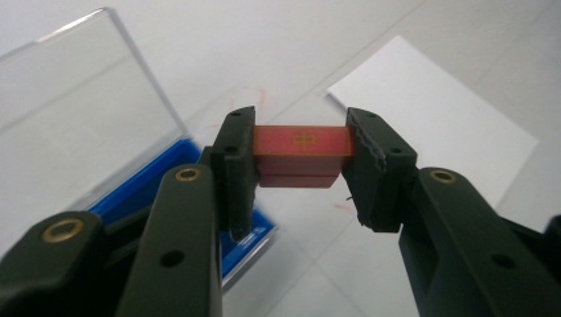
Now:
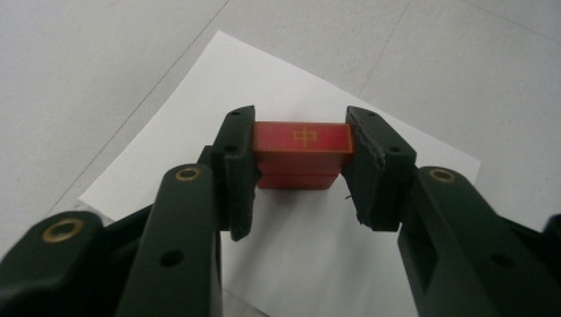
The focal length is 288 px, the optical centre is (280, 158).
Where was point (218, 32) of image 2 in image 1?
[396, 33]
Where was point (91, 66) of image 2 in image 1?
[326, 32]
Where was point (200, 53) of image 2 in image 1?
[385, 42]
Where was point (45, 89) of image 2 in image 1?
[302, 36]
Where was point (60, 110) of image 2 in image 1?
[309, 49]
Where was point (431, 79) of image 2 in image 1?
[516, 92]
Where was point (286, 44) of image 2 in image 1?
[434, 50]
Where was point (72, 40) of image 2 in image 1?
[315, 15]
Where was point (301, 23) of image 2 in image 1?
[443, 41]
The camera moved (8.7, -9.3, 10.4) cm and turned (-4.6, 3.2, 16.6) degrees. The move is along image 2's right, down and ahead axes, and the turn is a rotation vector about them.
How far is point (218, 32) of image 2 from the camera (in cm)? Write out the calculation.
Match in image 1: (396, 33)
Lens distortion: small
Corrected for the turn = (396, 33) rotated by (4.6, -3.2, -16.6) degrees = (338, -20)
Shift in x = 338 - 218 = 120 px
Pixels from centre = 338 - 280 = 58 px
Depth = (focal length * move right - pixels from centre * move ahead) / shift = (288 * 8.7 - 58 * 10.4) / 120 = (2505.6 - 603.2) / 120 = 1902.4 / 120 = 15.9 cm
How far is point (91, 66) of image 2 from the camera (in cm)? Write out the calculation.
Match in image 1: (326, 32)
Lens distortion: small
Corrected for the turn = (326, 32) rotated by (4.6, -3.2, -16.6) degrees = (269, -2)
Shift in x = 269 - 91 = 178 px
Pixels from centre = 269 - 280 = -11 px
Depth = (focal length * move right - pixels from centre * move ahead) / shift = (288 * 8.7 - (-11) * 10.4) / 178 = (2505.6 - (-114.4)) / 178 = 2620 / 178 = 14.7 cm
